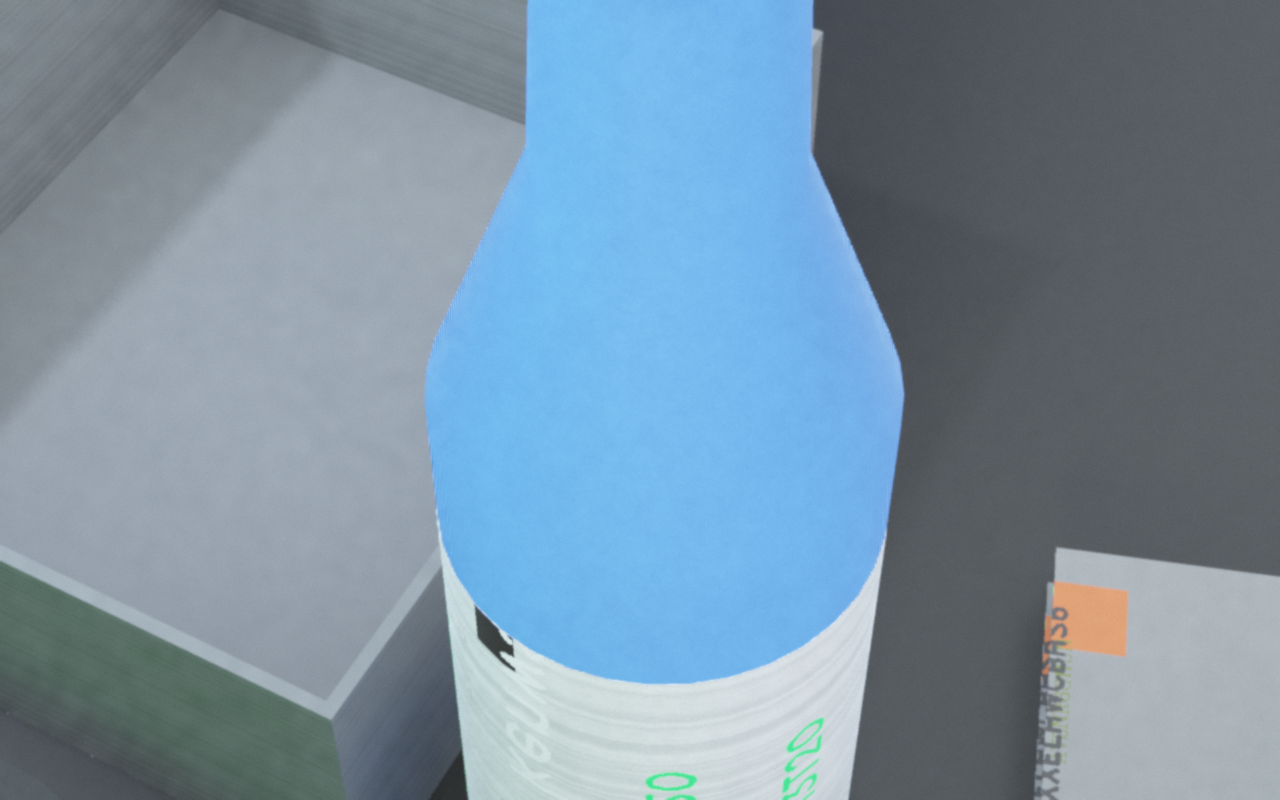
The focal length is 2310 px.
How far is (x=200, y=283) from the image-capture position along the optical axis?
0.482 meters

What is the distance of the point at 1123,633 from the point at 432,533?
13.0 centimetres

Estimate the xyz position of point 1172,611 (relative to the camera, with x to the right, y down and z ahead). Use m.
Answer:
(0.097, 0.038, 0.419)

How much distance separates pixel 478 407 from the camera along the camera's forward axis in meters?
0.273

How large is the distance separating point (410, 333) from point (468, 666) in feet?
0.552

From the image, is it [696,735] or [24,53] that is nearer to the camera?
[696,735]

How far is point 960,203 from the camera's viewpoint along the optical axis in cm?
50.1

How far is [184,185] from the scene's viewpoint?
0.500 metres

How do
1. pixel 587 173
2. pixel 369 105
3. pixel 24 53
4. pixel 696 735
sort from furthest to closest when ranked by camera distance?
pixel 369 105 → pixel 24 53 → pixel 696 735 → pixel 587 173

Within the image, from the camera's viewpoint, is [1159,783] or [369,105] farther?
[369,105]

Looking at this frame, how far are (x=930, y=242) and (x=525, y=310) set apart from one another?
246mm

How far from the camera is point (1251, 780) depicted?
15.64 inches

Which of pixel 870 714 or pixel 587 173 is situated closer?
pixel 587 173

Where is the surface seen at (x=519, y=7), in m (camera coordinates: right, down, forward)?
(-0.025, -0.082, 0.485)

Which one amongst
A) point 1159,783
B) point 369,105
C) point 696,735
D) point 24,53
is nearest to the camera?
point 696,735

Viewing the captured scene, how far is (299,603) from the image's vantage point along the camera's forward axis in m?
0.431

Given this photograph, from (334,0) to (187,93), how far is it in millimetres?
39

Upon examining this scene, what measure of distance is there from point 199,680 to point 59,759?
6.1 centimetres

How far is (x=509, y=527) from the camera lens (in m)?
0.275

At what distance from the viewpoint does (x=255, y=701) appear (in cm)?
36.2

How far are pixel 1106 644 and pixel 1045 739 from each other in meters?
0.024

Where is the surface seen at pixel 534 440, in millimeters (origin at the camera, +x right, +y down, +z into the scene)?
(-12, 5, 267)

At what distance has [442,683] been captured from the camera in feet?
1.288
